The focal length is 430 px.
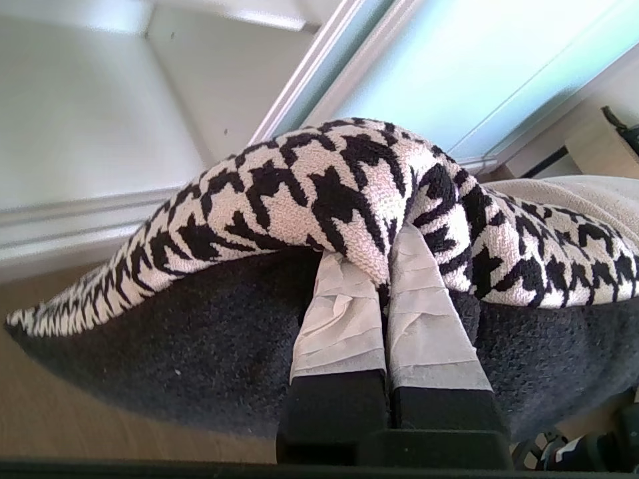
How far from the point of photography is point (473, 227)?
0.15 meters

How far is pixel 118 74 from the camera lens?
994 mm

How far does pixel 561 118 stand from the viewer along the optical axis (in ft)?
5.73

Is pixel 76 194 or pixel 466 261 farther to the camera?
pixel 76 194

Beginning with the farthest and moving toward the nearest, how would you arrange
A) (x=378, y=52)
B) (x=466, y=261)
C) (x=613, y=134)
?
1. (x=613, y=134)
2. (x=378, y=52)
3. (x=466, y=261)

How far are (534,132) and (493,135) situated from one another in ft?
0.97

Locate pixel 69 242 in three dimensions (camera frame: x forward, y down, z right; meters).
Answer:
(0.820, 0.006, -0.467)

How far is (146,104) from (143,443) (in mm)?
719

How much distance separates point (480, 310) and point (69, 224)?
0.86 m

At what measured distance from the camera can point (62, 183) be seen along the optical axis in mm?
803

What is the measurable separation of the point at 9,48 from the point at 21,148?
0.24 metres

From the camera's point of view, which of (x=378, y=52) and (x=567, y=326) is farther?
(x=378, y=52)

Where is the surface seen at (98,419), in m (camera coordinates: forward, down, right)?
(0.750, 0.312, -0.381)

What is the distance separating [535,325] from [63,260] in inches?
33.45

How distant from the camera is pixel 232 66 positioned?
2.932ft

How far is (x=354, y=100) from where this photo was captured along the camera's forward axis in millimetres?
827

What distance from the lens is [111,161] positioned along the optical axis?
0.88m

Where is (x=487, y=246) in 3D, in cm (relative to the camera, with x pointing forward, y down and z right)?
(15.6, 0.3, 6.1)

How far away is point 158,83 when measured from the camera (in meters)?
1.05

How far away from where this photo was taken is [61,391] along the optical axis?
2.444ft

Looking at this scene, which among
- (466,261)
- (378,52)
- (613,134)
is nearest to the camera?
(466,261)

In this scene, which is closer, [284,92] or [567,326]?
[567,326]

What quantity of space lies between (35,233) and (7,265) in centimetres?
7.2
